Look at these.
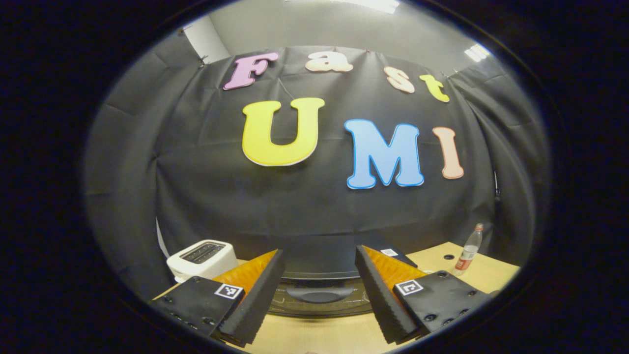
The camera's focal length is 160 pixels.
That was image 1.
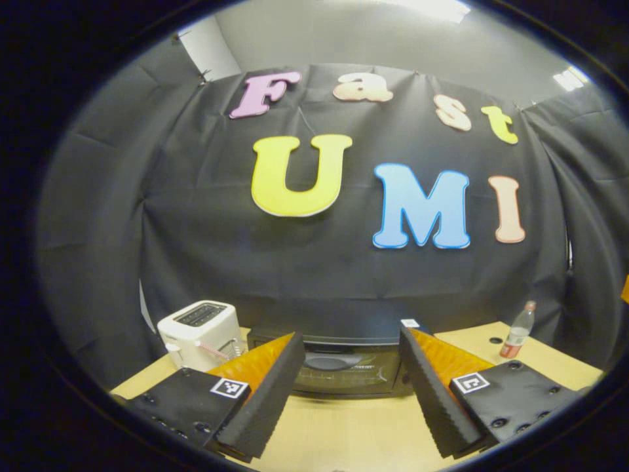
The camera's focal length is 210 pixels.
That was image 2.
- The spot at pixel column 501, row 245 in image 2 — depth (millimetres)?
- 610 mm
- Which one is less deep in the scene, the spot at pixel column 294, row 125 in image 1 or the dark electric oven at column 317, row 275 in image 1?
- the dark electric oven at column 317, row 275 in image 1
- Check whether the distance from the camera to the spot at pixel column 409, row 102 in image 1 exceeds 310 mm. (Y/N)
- Y
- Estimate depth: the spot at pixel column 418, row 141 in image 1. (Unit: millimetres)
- 610 mm
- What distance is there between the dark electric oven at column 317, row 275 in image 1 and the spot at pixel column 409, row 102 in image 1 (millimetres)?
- 949 mm
